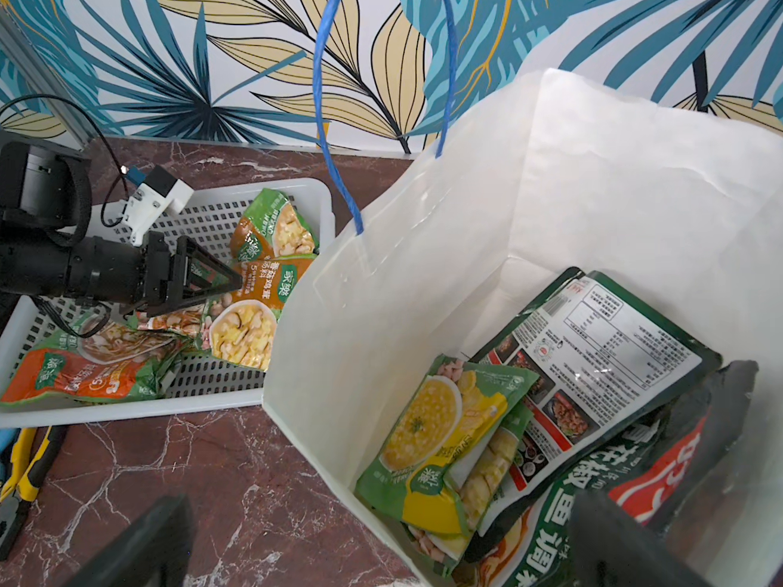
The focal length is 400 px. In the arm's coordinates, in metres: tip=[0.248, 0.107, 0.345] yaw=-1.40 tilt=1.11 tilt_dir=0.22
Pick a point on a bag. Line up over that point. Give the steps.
Bag: pixel (716, 220)
Going straight down, the gripper lands at: (419, 583)
Error right in the image ~ 0.213 m
Error up in the image ~ 0.175 m
Image right, in the arm's axes = (cos(yaw), sin(yaw)) = (cos(-1.40), sin(-1.40)) = (0.170, -0.985)
Image up, in the arm's axes = (-sin(yaw), cos(yaw)) = (0.985, 0.170)
Move = error right * image right + error up * image up = 0.213 * (0.170, -0.985) + 0.175 * (0.985, 0.170) = (0.209, -0.180) m
Target = tip + move = (0.248, 0.107) + (0.209, -0.180) = (0.457, -0.073) m
Distance to move = sqrt(0.209**2 + (-0.180)**2) = 0.276 m
Lined up before moving (within 0.02 m)? 0.276 >= 0.02, so no
